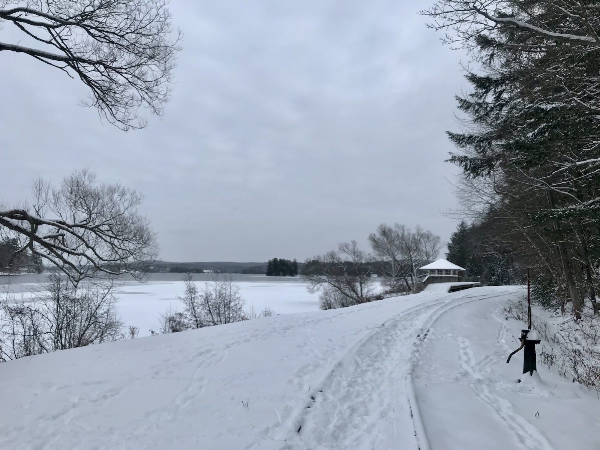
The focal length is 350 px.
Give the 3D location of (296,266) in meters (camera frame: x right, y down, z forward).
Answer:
(-0.78, 9.03, 76.81)

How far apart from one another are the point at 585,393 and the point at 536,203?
1150 centimetres

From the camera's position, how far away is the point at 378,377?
18.6 ft

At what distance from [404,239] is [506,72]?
35918 millimetres

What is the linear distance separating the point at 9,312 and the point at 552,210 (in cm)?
1778

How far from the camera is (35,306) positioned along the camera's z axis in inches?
630

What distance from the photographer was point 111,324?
1670cm

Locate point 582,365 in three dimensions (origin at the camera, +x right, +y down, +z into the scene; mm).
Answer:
(5491, 2733, 6859)

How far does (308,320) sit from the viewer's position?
1068 cm

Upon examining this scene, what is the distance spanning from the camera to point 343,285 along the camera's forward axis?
36.8 meters

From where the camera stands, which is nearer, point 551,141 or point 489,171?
point 551,141

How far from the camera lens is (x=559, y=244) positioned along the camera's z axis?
1378 cm

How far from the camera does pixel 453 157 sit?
15.0 m

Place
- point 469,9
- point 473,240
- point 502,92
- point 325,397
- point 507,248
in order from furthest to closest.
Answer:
point 473,240, point 507,248, point 502,92, point 469,9, point 325,397

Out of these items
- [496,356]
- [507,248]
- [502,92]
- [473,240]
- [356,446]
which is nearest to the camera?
[356,446]

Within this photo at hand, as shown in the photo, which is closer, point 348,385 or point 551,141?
point 348,385

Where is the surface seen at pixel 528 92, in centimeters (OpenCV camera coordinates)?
(488, -283, 751)

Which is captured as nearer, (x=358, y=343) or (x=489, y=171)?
(x=358, y=343)

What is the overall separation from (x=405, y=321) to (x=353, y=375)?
18.3 feet

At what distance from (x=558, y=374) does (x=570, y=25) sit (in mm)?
6556

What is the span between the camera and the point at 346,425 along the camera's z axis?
405 centimetres

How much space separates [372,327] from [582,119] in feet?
21.4

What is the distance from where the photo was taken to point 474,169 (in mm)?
14219
